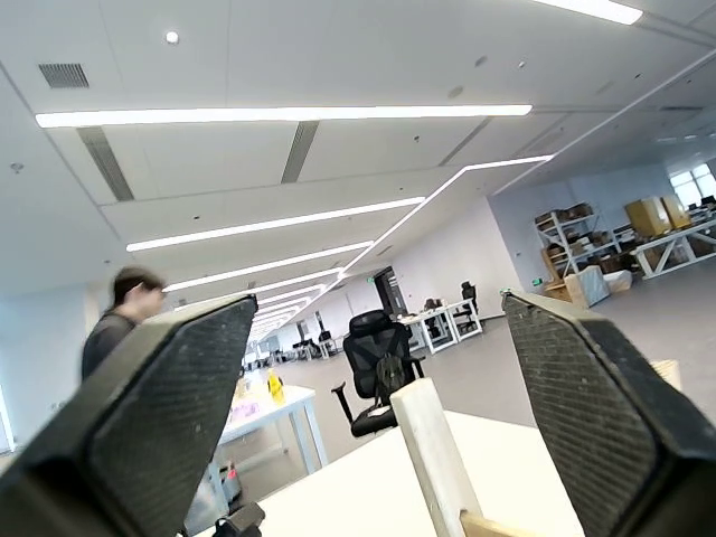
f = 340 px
Query: Depth order question: does point <195, 450> come after point <165, 60> going away from the camera?
Result: Nope.
Query: From the camera's point of view, which is nearer: point <563, 407> or point <169, 48>? Answer in a sentence.
Result: Point <563, 407> is nearer.
Query: Where along the depth axis is point <167, 349>, counting from the camera in centimetres? No need to be exact. Answer in a sentence.
Result: Point <167, 349> sits about 6 cm away.
Query: I want to know how far point <168, 440> is from the camera. (Unit: centimetres) No need to be exact. Tell me briefly.
Result: Maybe 6 cm.
Query: So how far away from us is point <548, 340> in this picture in centimetres? No need to be exact. Tell me briefly.
Result: Depth: 8 cm.
